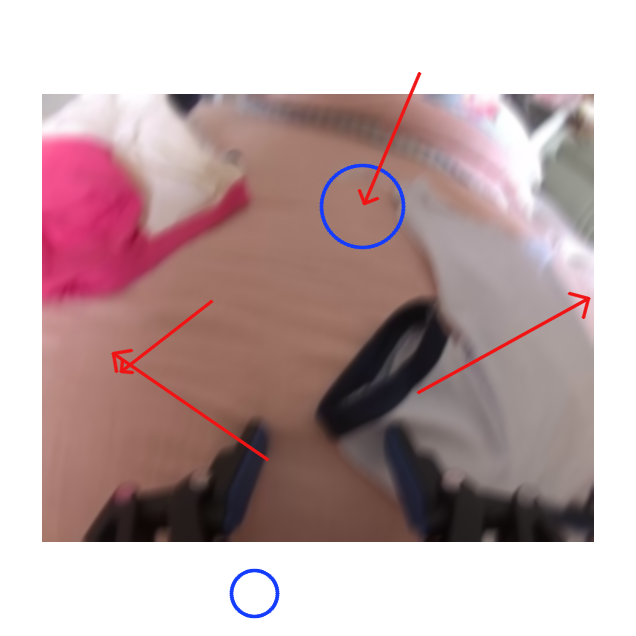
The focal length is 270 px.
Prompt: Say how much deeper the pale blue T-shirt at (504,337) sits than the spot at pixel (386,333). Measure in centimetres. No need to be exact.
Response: 4 centimetres.

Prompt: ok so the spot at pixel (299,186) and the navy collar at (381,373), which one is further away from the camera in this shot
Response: The spot at pixel (299,186).

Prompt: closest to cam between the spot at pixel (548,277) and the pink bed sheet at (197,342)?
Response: The pink bed sheet at (197,342).

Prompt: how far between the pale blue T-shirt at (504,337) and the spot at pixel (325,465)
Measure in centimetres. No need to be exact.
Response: 20 centimetres.

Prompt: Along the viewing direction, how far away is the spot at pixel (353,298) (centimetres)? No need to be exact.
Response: 20 centimetres.

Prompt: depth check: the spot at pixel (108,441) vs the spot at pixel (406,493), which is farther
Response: The spot at pixel (108,441).

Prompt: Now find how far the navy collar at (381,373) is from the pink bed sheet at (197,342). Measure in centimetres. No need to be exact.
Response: 11 centimetres.

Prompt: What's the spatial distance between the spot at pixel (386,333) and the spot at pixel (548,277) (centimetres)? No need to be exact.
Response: 44 centimetres.

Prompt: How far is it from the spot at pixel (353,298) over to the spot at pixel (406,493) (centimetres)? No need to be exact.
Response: 15 centimetres.

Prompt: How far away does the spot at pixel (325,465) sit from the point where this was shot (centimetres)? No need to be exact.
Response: 12 centimetres.

